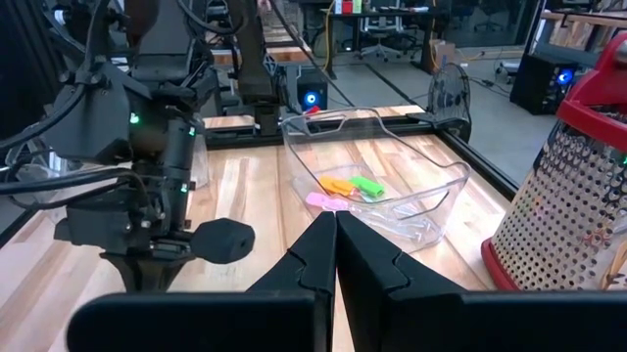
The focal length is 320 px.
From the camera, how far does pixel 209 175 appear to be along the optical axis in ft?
1.864

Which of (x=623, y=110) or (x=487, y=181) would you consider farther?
(x=487, y=181)

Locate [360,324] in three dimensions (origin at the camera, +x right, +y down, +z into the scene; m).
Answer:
(0.012, 0.036, 0.076)

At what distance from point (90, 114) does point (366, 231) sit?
8.89 inches

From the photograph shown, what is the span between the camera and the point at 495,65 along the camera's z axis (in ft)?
14.159

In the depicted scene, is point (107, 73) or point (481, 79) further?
point (481, 79)

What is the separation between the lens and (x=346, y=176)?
21.82 inches

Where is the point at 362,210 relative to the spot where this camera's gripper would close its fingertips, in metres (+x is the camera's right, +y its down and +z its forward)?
(0.064, 0.034, 0.361)

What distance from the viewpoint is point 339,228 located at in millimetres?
91

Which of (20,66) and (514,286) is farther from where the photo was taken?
(20,66)

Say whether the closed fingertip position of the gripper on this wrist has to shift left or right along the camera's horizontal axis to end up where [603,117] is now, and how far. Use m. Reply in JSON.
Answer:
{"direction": "right", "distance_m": 0.210}

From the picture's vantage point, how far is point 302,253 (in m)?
0.074

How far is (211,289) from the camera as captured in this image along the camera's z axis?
35.4 cm

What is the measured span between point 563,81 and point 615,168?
343.1cm

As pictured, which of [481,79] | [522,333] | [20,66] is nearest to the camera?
[522,333]

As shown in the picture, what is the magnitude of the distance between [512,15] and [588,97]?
5.443m

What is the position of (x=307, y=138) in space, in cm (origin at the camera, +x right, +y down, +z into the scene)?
(-0.9, -6.4, 55.9)

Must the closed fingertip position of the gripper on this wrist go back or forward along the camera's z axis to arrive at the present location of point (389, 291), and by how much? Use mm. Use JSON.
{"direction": "back", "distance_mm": 52}

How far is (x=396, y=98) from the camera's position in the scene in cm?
330.5

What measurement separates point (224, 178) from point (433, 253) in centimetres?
35.6

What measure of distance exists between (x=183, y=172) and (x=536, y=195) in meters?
0.323

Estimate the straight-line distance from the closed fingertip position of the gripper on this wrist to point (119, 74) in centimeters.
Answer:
21.2

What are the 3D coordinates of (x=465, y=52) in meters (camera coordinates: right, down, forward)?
(2.232, -1.782, 4.589)

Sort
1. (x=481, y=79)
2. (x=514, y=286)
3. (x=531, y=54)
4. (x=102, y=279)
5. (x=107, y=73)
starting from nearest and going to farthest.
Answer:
(x=107, y=73) < (x=514, y=286) < (x=102, y=279) < (x=531, y=54) < (x=481, y=79)

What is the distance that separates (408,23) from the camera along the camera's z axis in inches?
169.35

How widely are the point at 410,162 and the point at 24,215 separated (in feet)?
2.073

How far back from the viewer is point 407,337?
0.048 meters
